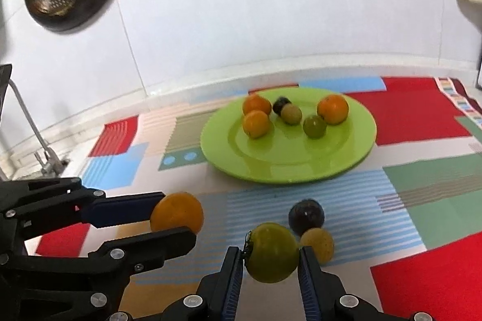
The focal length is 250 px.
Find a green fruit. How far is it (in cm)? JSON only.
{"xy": [271, 259], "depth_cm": 10.6}
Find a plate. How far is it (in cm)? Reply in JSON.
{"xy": [283, 157], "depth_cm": 28.3}
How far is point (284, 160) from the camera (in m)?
0.278
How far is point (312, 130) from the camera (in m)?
0.290
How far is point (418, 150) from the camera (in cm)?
27.0
